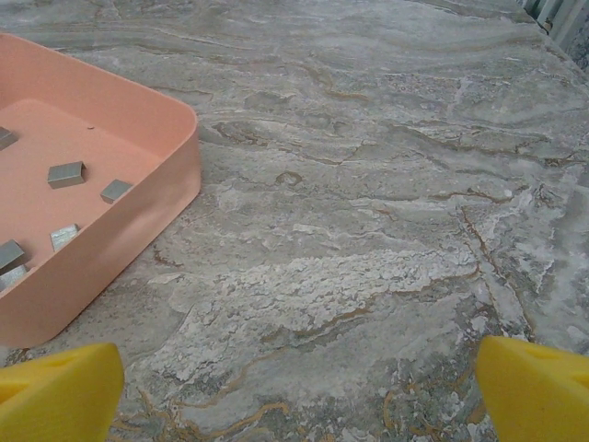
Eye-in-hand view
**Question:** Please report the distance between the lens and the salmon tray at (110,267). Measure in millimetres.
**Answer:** 157 mm

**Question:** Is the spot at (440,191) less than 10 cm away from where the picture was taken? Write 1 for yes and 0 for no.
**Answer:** 0

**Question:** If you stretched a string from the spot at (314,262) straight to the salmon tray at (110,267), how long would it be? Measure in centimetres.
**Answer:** 9.2 cm

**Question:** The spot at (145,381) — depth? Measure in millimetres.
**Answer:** 140 mm

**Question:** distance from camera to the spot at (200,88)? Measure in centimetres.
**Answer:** 26.3 cm

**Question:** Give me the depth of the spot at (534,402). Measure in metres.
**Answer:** 0.073 m

